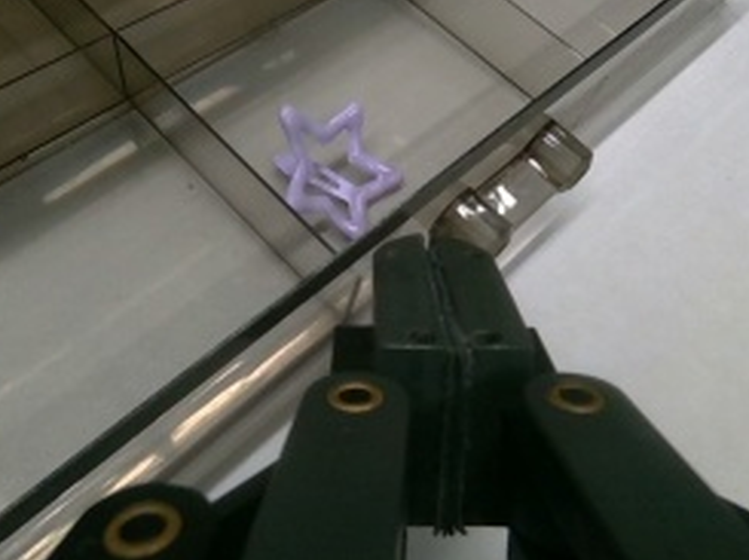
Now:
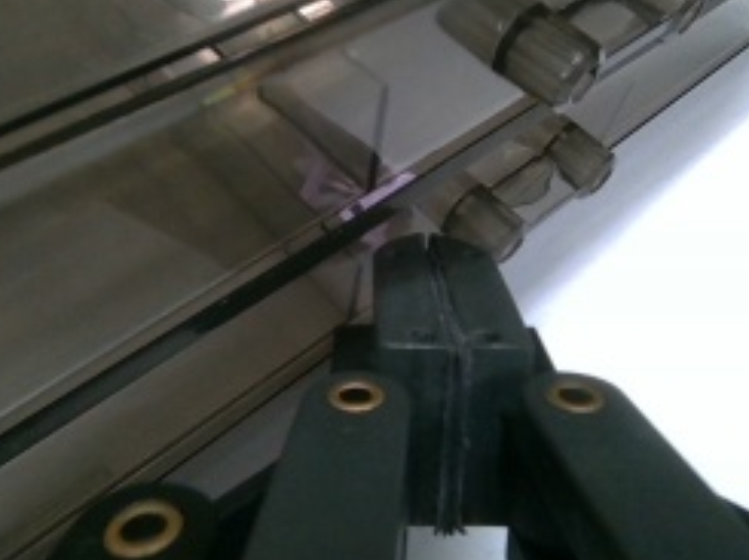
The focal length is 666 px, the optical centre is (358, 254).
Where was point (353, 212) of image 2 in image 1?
on the gripper
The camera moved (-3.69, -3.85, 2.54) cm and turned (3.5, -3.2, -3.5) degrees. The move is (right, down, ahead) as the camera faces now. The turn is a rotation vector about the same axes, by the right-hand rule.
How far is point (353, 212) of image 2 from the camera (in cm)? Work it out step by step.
Same point in image 1: it moves with the camera, so can't triangulate
Depth ≈ 7.9 cm
